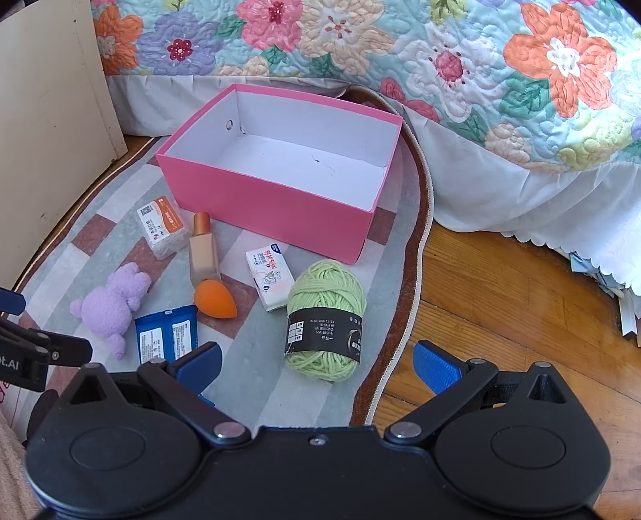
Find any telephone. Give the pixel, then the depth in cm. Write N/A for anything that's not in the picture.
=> N/A
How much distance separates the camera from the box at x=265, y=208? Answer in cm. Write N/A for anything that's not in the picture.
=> About 33.9 cm.
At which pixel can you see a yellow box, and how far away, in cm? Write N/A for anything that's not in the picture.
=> N/A
